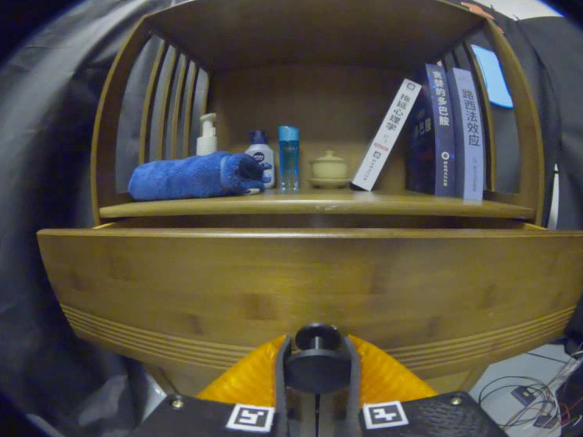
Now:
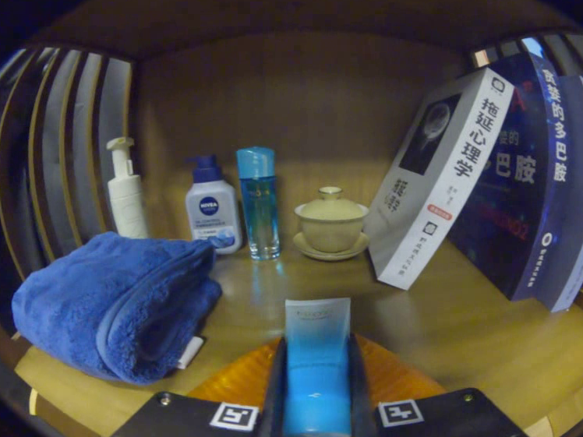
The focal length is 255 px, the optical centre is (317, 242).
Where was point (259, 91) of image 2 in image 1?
[290, 100]
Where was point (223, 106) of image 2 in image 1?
[268, 107]
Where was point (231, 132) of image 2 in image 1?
[272, 121]
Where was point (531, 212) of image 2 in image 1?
[433, 143]
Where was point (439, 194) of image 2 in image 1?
[379, 138]
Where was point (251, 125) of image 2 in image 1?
[284, 119]
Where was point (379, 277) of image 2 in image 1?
[352, 181]
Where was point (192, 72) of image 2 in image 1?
[249, 85]
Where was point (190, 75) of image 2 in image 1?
[247, 87]
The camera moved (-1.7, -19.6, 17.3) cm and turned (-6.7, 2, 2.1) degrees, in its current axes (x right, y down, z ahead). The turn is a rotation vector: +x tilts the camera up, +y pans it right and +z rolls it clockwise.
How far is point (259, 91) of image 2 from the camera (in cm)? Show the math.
Same point in image 1: (290, 100)
Lens distortion: too large to triangulate
Depth by eye ≈ 27.7 cm
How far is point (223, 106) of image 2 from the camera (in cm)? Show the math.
Same point in image 1: (268, 107)
Lens distortion: too large to triangulate
Depth by eye ≈ 28.1 cm
